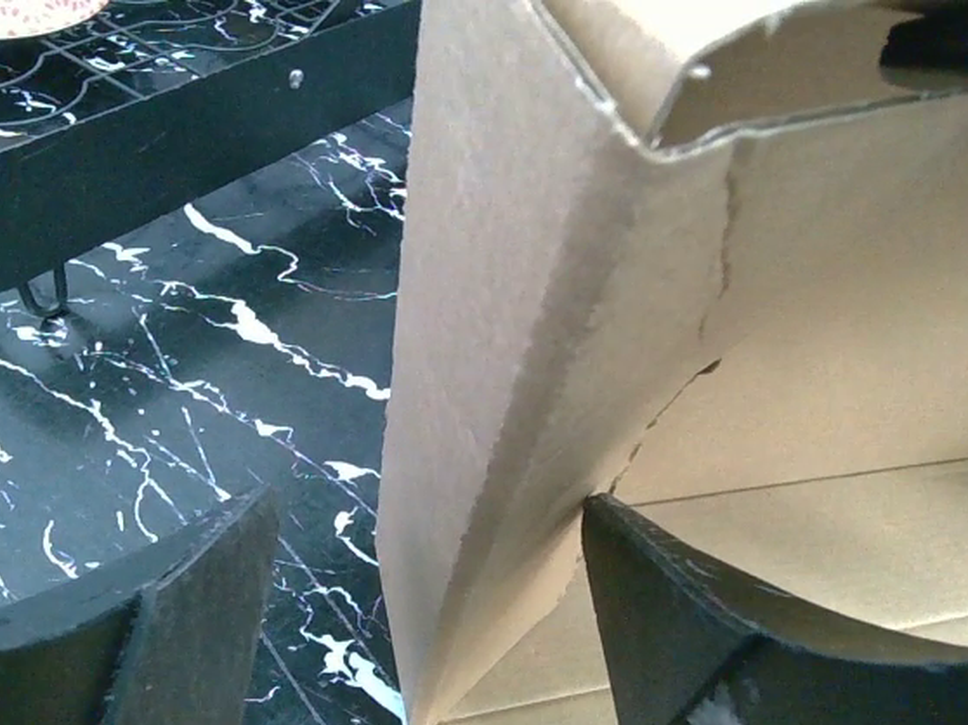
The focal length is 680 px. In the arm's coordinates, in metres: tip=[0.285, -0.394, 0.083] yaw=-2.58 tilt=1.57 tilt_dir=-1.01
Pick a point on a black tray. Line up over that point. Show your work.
Black tray: at (39, 148)
Where the gripper would land: (413, 598)
Gap right in the picture: about -0.131 m
Gap up in the picture: about 0.127 m
Picture right, in the arm's axes = (cos(yaw), sin(yaw)) = (cos(-2.58), sin(-2.58)) = (-0.846, -0.533)
Picture up, in the arm's axes = (-sin(yaw), cos(yaw)) = (0.533, -0.846)
Move = gap right * picture right + gap up * picture up = -0.131 * (-0.846, -0.533) + 0.127 * (0.533, -0.846) = (0.179, -0.038) m
Target = tip + move = (0.285, -0.394) + (0.179, -0.038) = (0.464, -0.432) m
Distance to move = sqrt(0.179^2 + (-0.038)^2) = 0.183 m
Already lined up (within 0.02 m)? 0.183 >= 0.02, so no
